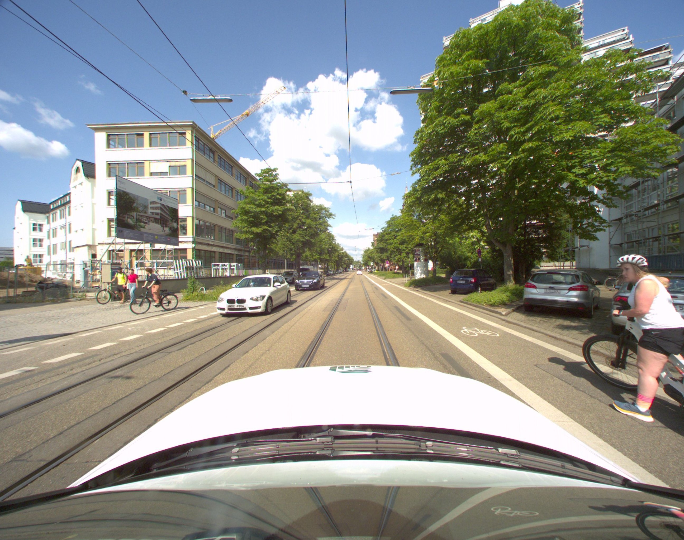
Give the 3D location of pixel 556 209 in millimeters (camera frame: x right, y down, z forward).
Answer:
(12071, -3349, 14731)

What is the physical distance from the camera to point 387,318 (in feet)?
25.4

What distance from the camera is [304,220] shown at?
34626 millimetres

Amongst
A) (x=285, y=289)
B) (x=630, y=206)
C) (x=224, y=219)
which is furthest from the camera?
(x=224, y=219)

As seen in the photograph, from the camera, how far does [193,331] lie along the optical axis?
21.9 ft

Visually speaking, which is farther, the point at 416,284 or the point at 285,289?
the point at 416,284

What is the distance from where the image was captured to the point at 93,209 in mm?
42550

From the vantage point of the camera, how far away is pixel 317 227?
34625 millimetres

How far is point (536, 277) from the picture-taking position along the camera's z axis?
907cm

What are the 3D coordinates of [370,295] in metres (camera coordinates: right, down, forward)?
(1.40, 1.57, 15.00)

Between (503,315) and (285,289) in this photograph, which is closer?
(503,315)

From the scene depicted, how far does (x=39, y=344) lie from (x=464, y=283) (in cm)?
1629

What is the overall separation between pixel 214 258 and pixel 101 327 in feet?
113

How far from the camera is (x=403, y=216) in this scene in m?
27.7

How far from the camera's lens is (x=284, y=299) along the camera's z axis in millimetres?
11058

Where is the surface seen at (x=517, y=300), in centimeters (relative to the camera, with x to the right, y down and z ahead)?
(760, 141, 1137)

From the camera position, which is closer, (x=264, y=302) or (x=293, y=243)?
(x=264, y=302)

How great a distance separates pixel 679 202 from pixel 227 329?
81.2 ft

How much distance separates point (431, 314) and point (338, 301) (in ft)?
15.7

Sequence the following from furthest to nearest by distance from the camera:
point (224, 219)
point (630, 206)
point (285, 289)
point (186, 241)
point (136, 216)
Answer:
point (224, 219) > point (186, 241) > point (630, 206) > point (136, 216) > point (285, 289)

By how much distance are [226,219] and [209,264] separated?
8845 millimetres

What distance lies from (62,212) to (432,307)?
8850 cm

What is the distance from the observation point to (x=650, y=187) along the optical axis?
18.0m
